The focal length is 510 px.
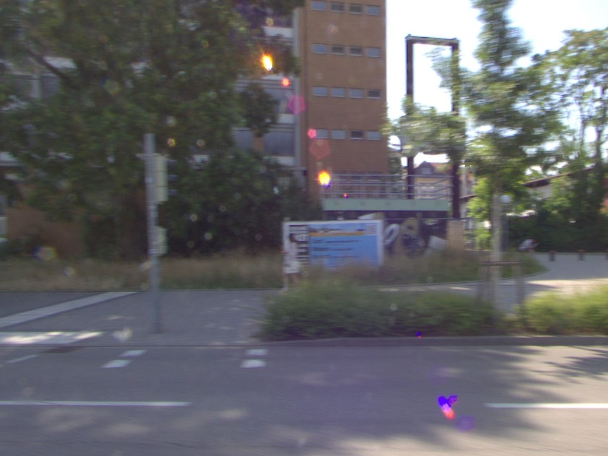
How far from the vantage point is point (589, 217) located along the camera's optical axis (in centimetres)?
3775

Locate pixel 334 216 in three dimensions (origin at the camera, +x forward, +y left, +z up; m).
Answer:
(18.70, -1.14, 0.40)

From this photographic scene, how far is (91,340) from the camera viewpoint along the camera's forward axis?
9.31 meters

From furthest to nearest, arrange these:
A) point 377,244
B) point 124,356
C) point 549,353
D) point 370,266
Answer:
point 377,244, point 370,266, point 124,356, point 549,353

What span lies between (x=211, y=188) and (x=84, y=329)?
32.1 feet

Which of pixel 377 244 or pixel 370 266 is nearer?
pixel 370 266

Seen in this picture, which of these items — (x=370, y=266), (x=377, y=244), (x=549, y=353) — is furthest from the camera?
(x=377, y=244)

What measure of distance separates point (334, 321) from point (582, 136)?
5.15 m

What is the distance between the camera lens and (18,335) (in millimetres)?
9964

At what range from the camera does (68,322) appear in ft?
36.6

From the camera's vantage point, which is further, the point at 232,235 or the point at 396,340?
the point at 232,235

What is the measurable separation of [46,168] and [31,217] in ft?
54.2

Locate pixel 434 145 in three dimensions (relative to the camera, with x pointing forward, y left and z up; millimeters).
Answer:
(8173, -2141, 1310)

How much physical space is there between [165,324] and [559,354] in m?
7.31

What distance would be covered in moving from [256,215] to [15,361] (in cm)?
1802

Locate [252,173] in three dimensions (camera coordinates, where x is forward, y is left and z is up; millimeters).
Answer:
(19713, 1887, 1925)

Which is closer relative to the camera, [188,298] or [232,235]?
[188,298]

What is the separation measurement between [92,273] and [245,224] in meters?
8.47

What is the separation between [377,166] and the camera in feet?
152

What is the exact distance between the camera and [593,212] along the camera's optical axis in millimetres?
36892

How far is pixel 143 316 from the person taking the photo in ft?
37.5

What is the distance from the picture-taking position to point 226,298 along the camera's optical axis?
535 inches

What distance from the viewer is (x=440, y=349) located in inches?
293
